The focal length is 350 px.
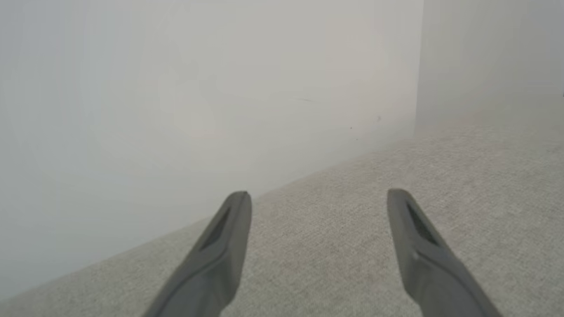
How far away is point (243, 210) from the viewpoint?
3.67 inches

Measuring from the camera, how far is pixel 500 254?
17.6 centimetres

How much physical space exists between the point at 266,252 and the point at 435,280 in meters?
0.159

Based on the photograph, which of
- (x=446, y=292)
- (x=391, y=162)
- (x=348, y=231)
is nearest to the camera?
(x=446, y=292)

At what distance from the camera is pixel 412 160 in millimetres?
306

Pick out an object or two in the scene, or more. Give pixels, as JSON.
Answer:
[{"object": "pale wall", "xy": [156, 40]}]

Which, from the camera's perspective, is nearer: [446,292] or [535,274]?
[446,292]

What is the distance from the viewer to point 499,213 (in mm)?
207

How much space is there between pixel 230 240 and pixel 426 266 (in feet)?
0.145

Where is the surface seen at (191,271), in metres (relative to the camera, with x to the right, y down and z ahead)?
(-0.019, 0.023, 0.074)

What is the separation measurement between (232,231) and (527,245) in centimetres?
17.9

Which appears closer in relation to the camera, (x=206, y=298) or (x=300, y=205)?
(x=206, y=298)

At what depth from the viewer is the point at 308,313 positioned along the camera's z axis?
0.169 m

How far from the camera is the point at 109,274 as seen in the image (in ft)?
0.759

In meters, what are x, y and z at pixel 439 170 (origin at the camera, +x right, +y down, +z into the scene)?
(0.132, 0.010, 0.275)

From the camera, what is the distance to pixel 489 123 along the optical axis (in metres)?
0.355

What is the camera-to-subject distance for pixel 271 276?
19.7 centimetres

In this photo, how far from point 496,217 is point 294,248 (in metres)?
0.129
